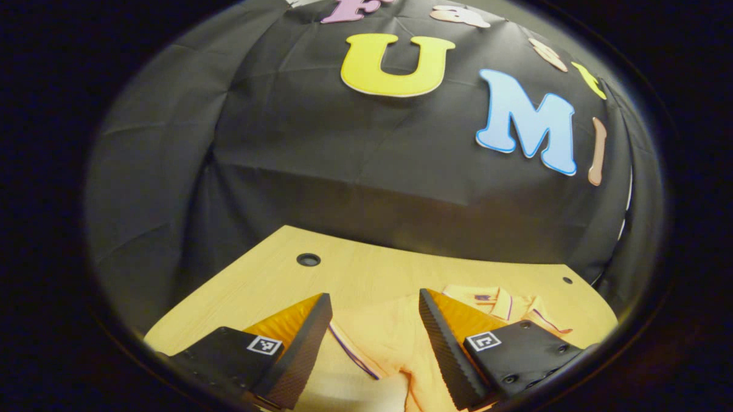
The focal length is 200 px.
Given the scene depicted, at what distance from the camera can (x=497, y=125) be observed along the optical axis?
1.380 ft

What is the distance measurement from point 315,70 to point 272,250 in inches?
25.24

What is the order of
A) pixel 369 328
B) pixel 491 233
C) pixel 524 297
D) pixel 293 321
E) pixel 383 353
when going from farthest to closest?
pixel 491 233 → pixel 524 297 → pixel 369 328 → pixel 383 353 → pixel 293 321

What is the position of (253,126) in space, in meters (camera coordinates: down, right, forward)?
(-0.315, -0.395, 0.541)

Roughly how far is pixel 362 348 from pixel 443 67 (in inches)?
31.10

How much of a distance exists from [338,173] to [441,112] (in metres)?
0.350

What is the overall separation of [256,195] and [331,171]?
28.7 centimetres

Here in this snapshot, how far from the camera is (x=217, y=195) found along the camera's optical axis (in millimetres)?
605

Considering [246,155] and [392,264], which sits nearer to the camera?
[392,264]

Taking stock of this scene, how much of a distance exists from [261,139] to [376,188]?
423mm

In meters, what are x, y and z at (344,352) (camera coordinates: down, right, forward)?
(0.236, -0.034, 0.201)

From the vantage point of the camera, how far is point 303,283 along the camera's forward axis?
1.131 ft

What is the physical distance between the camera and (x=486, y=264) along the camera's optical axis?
49.9 cm

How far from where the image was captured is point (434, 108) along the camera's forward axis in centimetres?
45.6

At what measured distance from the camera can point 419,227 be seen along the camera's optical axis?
52.3 centimetres

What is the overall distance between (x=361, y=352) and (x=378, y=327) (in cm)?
6.6

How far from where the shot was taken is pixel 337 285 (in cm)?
36.1

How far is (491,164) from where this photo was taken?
1.505 ft

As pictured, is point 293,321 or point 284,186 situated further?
point 284,186

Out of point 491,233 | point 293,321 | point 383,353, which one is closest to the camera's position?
point 293,321

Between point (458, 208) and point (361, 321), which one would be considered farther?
point (458, 208)

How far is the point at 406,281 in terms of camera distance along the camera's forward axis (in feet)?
1.331

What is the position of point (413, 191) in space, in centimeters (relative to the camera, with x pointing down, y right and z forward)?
(-4.3, 12.5, 50.3)
